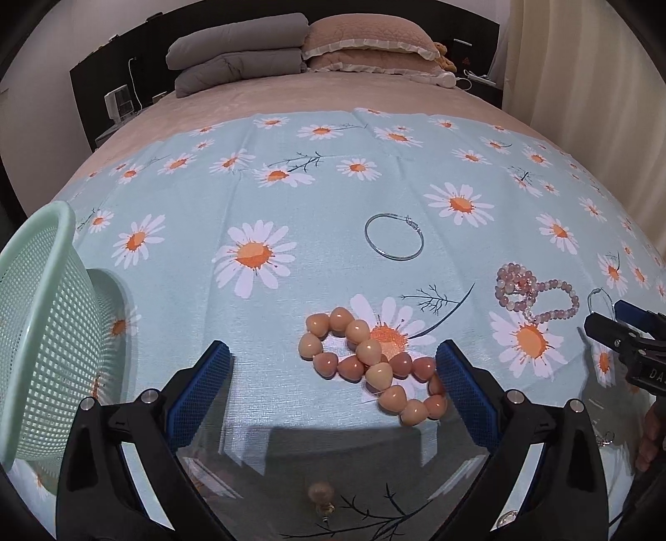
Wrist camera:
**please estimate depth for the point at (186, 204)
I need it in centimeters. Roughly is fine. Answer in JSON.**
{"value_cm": 21}

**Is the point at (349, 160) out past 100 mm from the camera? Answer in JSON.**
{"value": true}

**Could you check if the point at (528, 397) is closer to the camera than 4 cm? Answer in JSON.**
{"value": false}

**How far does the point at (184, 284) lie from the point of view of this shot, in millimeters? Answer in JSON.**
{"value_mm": 153}

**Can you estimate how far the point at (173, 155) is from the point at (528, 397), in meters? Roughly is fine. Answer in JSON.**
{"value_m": 0.48}

